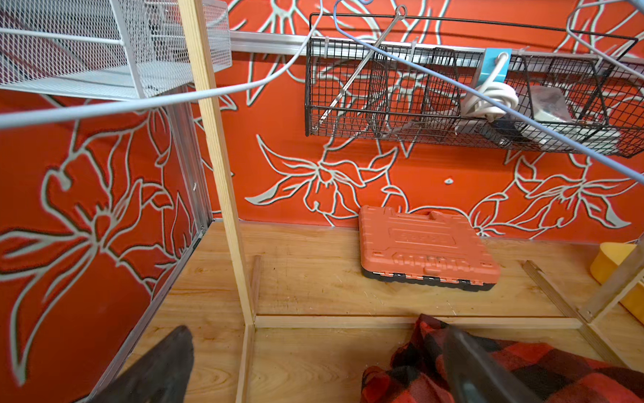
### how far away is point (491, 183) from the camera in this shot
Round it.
about 0.61 metres

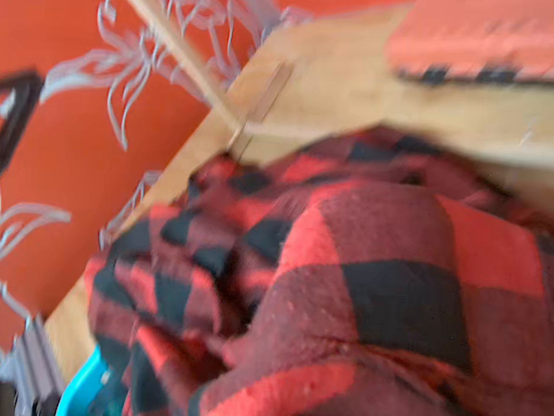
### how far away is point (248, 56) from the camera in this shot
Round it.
about 0.88 metres

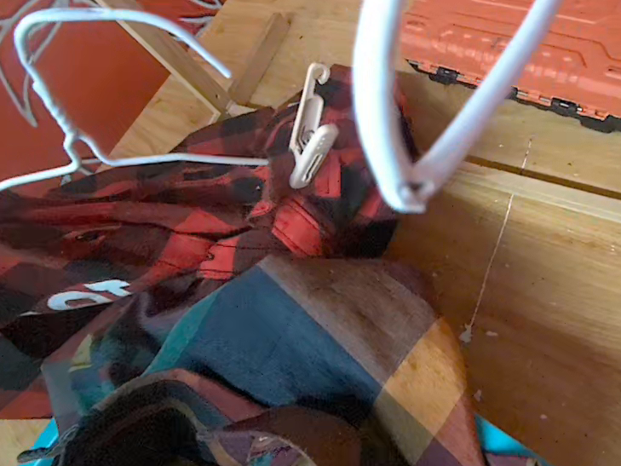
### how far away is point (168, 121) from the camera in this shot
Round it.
about 0.79 metres

